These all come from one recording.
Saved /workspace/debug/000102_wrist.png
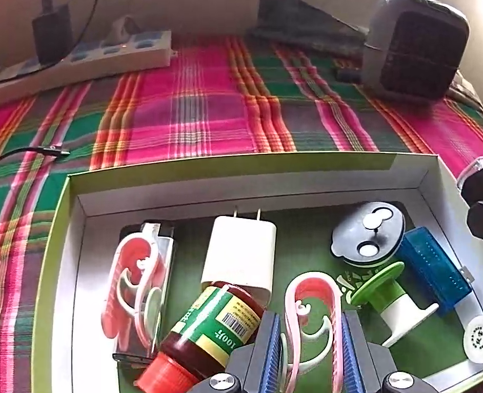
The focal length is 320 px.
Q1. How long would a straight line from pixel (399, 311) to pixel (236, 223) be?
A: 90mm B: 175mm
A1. A: 90mm

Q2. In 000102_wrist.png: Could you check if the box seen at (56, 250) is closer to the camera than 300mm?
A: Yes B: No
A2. A: Yes

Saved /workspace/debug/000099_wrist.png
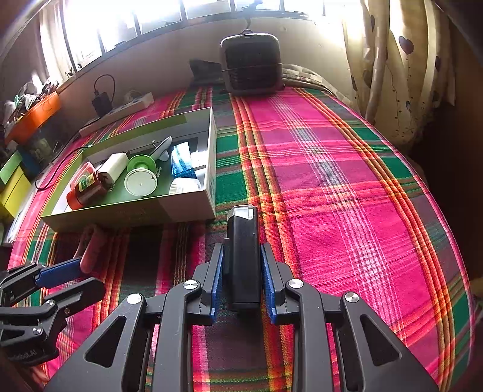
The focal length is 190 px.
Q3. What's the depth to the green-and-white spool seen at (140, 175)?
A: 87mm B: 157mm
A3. B: 157mm

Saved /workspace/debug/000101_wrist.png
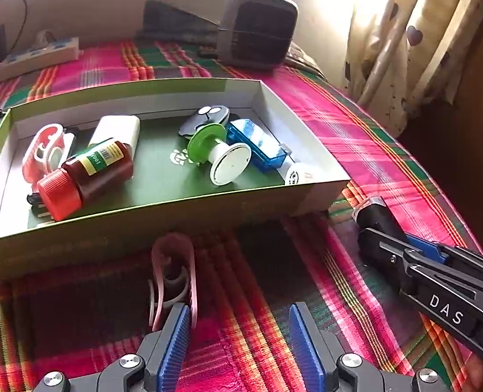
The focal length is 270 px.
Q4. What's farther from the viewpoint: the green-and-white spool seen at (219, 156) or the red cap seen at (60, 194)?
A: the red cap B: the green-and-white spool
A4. B: the green-and-white spool

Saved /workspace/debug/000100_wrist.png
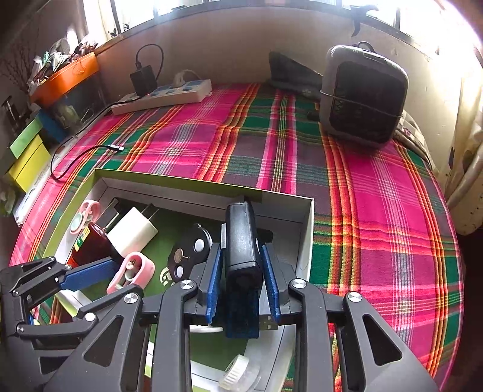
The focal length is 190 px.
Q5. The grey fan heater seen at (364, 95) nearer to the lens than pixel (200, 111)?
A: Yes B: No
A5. A: Yes

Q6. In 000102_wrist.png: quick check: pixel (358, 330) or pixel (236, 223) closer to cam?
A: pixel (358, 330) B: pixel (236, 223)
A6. A: pixel (358, 330)

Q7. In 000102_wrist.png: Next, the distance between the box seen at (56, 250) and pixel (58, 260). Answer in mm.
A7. 5mm

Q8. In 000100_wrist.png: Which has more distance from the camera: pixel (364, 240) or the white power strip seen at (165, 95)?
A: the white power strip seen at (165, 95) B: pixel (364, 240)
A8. A: the white power strip seen at (165, 95)

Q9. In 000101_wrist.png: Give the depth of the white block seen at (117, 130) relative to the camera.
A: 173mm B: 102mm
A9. A: 173mm

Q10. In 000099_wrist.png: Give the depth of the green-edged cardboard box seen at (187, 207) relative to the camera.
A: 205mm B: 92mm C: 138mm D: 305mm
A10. C: 138mm

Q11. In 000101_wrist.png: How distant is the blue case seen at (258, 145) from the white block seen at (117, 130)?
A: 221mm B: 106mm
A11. B: 106mm

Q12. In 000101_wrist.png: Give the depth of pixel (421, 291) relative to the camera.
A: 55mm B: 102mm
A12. B: 102mm

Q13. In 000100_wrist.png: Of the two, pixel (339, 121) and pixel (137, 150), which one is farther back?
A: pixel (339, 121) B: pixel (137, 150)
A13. B: pixel (137, 150)

